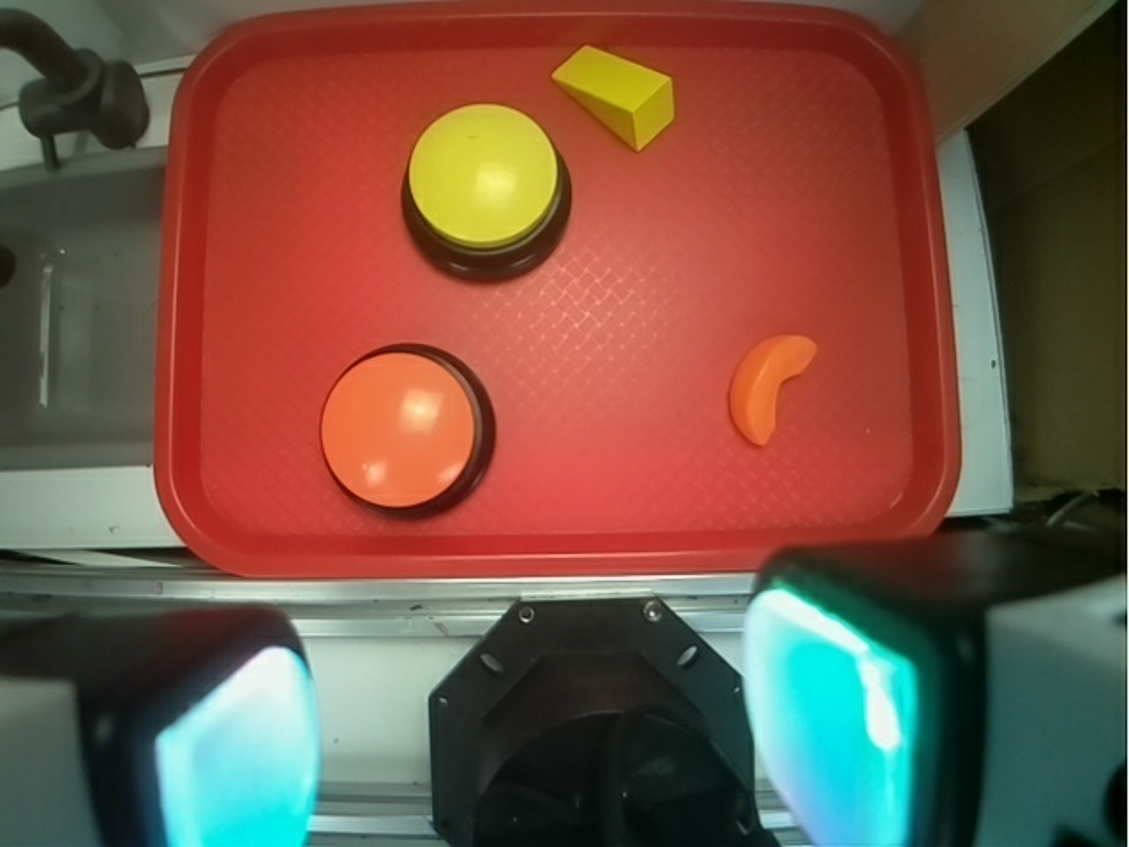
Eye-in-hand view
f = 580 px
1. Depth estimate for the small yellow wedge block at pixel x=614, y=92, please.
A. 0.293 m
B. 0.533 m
A. 0.293 m
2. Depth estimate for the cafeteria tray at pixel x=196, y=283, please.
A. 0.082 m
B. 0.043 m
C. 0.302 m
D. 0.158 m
C. 0.302 m
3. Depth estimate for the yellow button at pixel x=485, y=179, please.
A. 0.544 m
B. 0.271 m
B. 0.271 m
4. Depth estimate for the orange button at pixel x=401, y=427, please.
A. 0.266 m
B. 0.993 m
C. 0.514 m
A. 0.266 m
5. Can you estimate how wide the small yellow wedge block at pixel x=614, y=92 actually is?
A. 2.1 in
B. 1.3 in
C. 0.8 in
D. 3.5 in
B. 1.3 in
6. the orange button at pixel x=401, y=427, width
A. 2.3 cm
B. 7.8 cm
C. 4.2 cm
B. 7.8 cm
